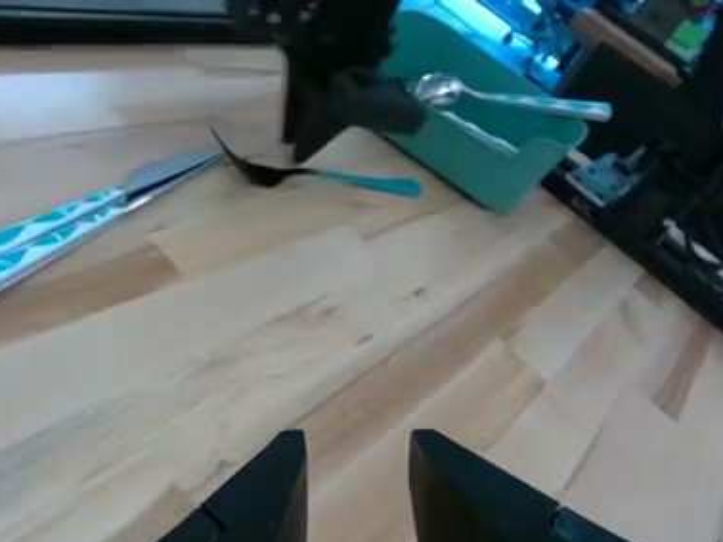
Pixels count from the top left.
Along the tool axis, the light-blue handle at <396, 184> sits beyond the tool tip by 43.6cm.
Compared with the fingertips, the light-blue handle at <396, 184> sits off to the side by 6.7cm right.
